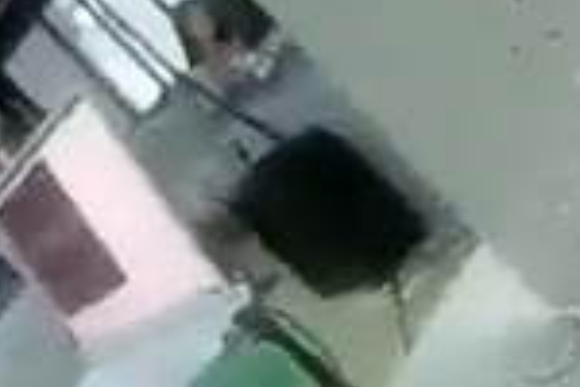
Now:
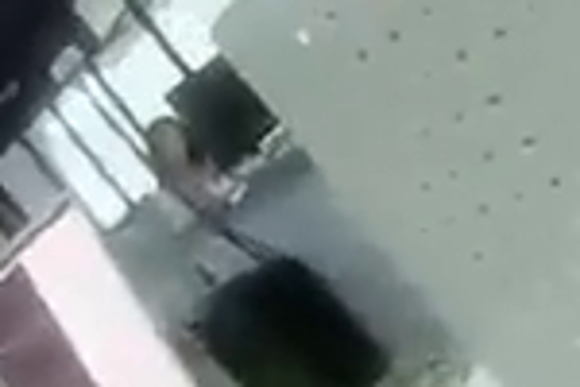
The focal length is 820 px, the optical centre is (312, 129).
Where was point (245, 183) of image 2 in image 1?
[271, 58]
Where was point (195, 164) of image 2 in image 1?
[222, 42]
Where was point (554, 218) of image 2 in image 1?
[526, 83]
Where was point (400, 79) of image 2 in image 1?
out of view
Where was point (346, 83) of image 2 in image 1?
out of view
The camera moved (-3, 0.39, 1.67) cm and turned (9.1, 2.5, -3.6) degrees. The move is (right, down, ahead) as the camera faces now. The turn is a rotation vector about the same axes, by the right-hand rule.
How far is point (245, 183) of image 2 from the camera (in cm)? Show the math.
In image 1: (271, 58)
Lens distortion: small
With the camera's turn undone = (271, 58) rotated by (-9.1, -2.5, 3.6) degrees = (236, 185)
Parallax in x = 236 − 245 = -9 px, too small to triangulate
Estimated depth ≈ 306.5 cm
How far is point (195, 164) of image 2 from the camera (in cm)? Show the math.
In image 1: (222, 42)
Lens distortion: small
With the camera's turn undone = (222, 42) rotated by (-9.1, -2.5, 3.6) degrees = (188, 166)
Parallax in x = 188 − 195 = -7 px, too small to triangulate
Estimated depth ≈ 326.2 cm
